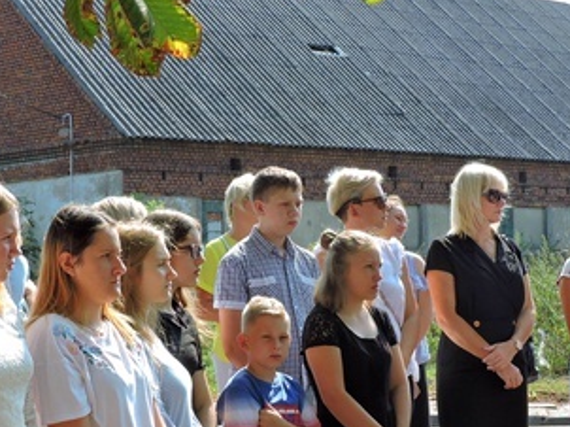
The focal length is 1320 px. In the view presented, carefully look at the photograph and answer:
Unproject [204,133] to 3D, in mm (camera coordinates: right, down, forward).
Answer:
(-1664, -1661, 27436)

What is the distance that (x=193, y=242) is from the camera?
5.56 meters

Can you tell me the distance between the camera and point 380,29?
35.3 metres

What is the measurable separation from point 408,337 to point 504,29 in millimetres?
32593

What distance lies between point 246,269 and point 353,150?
77.2 ft

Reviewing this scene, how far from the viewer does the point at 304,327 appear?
5.47m

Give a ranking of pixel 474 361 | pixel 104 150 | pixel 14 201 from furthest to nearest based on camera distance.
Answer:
pixel 104 150, pixel 474 361, pixel 14 201

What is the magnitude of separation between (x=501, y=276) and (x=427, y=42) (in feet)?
97.1

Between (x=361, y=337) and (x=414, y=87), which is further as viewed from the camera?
(x=414, y=87)

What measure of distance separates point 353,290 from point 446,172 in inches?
1034

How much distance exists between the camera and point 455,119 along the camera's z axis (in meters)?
33.0

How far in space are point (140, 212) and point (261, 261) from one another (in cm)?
129

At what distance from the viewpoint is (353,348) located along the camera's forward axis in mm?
5429

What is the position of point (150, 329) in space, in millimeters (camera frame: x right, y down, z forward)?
(-480, 413, 4673)

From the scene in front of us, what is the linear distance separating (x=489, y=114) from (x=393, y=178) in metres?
4.94

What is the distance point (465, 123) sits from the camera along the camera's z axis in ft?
108

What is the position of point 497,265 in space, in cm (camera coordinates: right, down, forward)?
(112, 27, 693)

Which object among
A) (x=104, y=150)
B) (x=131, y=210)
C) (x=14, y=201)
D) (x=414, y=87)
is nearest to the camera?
(x=14, y=201)

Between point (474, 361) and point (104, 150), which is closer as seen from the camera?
point (474, 361)

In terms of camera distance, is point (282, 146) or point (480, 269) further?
point (282, 146)

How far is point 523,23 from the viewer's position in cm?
4017

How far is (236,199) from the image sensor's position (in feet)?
23.3

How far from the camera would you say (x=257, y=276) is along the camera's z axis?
623 cm
